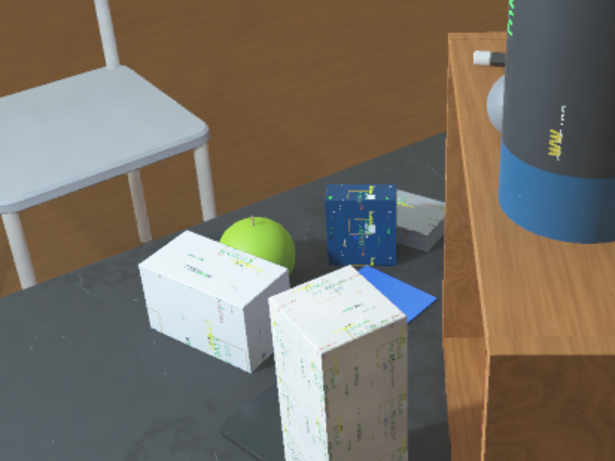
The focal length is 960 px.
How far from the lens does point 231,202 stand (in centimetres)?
249.8

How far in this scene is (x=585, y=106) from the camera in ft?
1.49

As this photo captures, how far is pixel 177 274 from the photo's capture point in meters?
0.89

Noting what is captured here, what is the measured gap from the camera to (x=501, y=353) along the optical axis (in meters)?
0.43

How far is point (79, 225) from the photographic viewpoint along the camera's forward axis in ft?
8.05

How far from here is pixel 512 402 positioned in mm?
446

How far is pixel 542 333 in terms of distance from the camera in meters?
0.44

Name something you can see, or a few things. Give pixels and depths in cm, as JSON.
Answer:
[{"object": "box", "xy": [213, 298], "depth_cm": 86.5}]

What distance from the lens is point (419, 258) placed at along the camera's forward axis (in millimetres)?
1024

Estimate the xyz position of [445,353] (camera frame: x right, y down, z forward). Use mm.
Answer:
(127, 113, 877)

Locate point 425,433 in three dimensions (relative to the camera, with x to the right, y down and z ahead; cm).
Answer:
(10.0, 17.3, 81.4)
